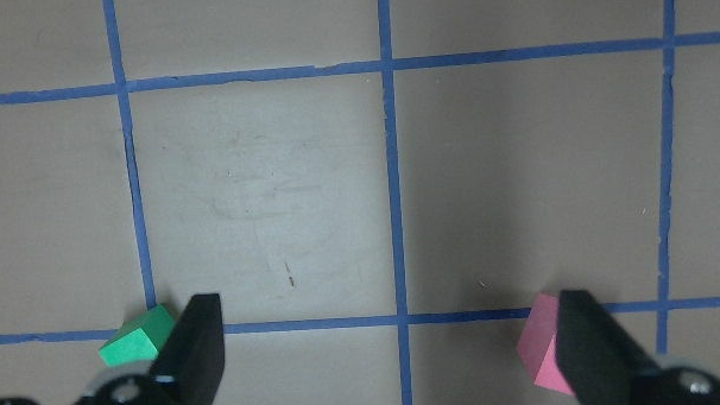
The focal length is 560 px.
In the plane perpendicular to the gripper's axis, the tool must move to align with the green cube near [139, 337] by 21 cm left and 18 cm down.
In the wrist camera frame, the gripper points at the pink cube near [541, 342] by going down.
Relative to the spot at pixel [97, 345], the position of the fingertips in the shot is higher.
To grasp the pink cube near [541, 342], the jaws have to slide right.
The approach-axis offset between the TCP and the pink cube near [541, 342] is 30 cm.
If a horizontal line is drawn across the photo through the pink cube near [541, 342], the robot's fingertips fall above it.
